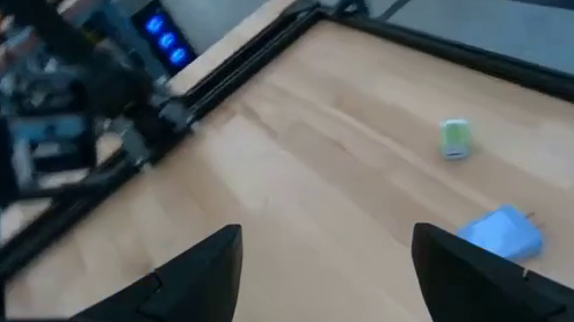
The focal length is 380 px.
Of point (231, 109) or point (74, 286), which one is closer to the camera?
point (74, 286)

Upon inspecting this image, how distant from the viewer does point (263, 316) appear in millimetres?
395

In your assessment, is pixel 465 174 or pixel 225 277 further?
pixel 465 174

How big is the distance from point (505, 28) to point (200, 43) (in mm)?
2028

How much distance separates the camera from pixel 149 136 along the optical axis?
2.092ft

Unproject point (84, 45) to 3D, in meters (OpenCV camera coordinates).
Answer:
(-0.277, -0.157, 0.526)

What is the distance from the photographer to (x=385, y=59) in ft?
1.875

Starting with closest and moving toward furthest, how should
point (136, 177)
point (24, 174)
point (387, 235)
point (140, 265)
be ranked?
point (24, 174) → point (387, 235) → point (140, 265) → point (136, 177)

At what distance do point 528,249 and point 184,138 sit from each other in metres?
0.528

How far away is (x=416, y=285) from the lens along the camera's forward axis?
0.351 m

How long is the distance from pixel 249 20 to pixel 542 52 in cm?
134.1

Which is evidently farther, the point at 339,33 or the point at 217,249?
the point at 339,33

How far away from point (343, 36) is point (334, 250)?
1.305 feet

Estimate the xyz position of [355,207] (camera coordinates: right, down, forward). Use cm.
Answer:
(7.9, 5.4, 43.2)

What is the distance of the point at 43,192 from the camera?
0.585 m

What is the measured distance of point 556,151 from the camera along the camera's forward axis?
1.233ft

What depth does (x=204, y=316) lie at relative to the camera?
0.243ft

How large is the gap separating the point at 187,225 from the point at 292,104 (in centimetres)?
24.1

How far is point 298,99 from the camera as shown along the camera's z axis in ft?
1.961

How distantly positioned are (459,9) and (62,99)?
6.866ft

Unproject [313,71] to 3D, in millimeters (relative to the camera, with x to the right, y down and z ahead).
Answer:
(44, -147, 626)

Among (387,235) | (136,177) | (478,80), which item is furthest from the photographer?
(136,177)

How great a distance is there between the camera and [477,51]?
0.490m
